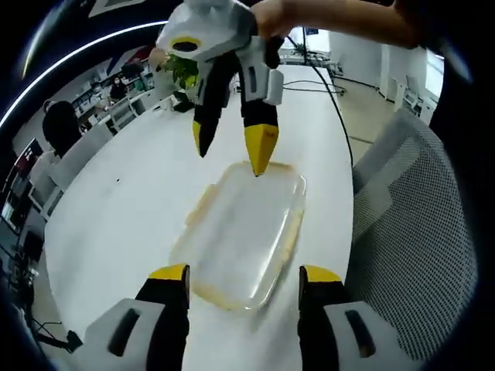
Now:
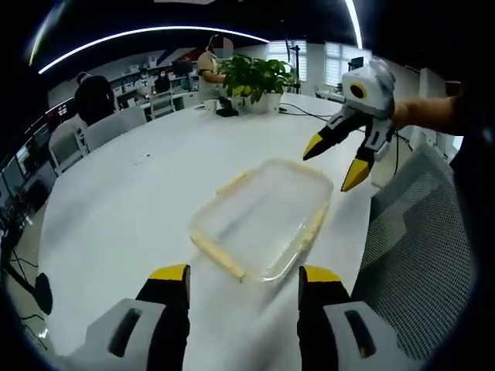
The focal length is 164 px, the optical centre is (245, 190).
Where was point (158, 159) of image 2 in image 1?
[128, 182]
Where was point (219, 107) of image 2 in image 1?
[176, 102]
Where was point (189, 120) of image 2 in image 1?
[149, 127]
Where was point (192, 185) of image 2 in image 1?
[166, 205]
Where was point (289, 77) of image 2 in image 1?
hidden
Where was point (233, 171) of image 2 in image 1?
[201, 177]
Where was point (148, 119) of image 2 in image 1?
[113, 132]
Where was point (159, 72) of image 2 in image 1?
[112, 80]
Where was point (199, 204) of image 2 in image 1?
[178, 225]
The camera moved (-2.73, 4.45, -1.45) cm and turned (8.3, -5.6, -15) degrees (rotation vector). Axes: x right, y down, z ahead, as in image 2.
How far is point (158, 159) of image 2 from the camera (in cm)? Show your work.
Same point in image 1: (128, 182)
Lens distortion: too large to triangulate
Depth by eye ~ 42.0 cm
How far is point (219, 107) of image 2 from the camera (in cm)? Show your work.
Same point in image 1: (176, 102)
Lens distortion: too large to triangulate
Depth by eye ~ 90.3 cm
